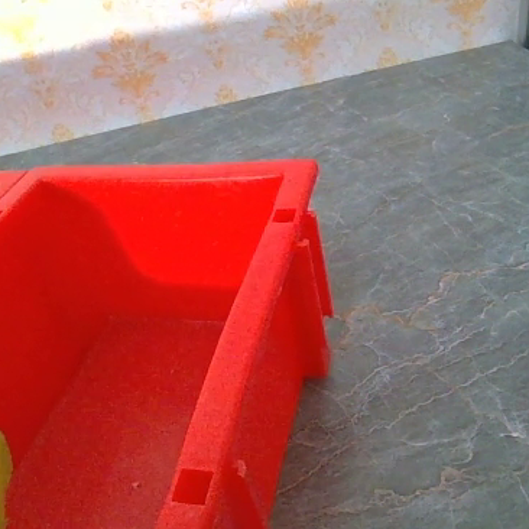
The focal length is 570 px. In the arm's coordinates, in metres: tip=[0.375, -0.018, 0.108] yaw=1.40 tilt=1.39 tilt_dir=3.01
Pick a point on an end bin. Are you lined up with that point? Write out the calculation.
End bin: at (114, 338)
Spot straight below the gripper: below the picture
Error right in the picture ≈ -0.098 m
Error up in the picture ≈ 0.124 m
Picture right, in the arm's axes = (cos(yaw), sin(yaw)) = (cos(1.40), sin(1.40)) = (0.170, 0.985)
Picture up, in the arm's axes = (-sin(yaw), cos(yaw)) = (-0.985, 0.170)
Move = error right · picture right + error up · picture up = -0.098 · (0.170, 0.985) + 0.124 · (-0.985, 0.170) = (-0.139, -0.075) m
New position = tip + move = (0.375, -0.018) + (-0.139, -0.075) = (0.236, -0.093) m
Length of the move = √((-0.139)² + (-0.075)²) = 0.158 m
Lined up (within 0.02 m)? 0.158 ≥ 0.02, so no
